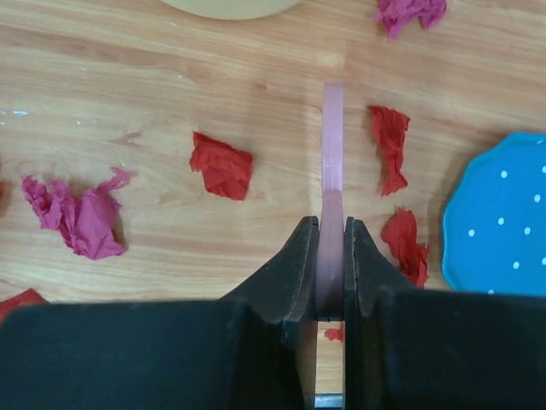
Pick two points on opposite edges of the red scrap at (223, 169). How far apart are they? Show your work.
Real span ≈ 4.4 cm
Edge pixels: (192, 157), (249, 180)
Span in the image = √((249 - 192)² + (180 - 157)²) = 61 px
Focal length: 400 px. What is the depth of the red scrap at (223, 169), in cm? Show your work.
Depth = focal length × real span / span in the image = 400 × 4.4 / 61 = 28.9 cm
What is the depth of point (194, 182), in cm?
32.1
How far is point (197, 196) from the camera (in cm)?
32.2
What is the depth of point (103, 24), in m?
0.299
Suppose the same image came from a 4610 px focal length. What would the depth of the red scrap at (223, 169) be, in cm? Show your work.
Depth = focal length × real span / span in the image = 4610 × 4.4 / 61 = 332.5 cm
